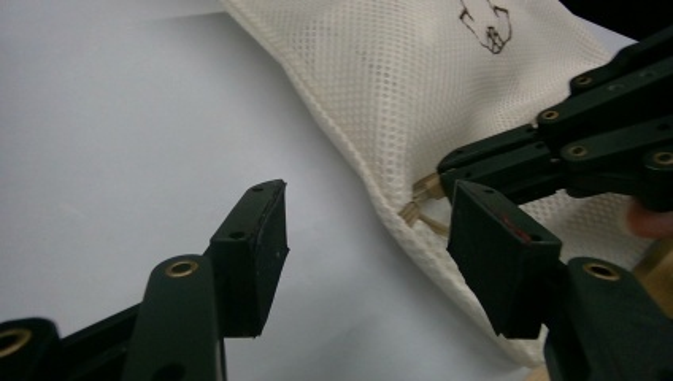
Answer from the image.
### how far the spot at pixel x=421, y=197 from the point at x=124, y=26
~27.6 cm

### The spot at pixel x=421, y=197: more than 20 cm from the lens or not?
no

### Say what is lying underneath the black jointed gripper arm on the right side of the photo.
A white mesh item

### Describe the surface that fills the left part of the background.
It is a plain, smooth, pale white or grey surface.

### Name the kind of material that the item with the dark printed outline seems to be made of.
Mesh fabric

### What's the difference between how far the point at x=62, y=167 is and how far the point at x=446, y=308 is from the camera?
~2.3 cm

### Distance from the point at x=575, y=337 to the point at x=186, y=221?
~15.1 cm

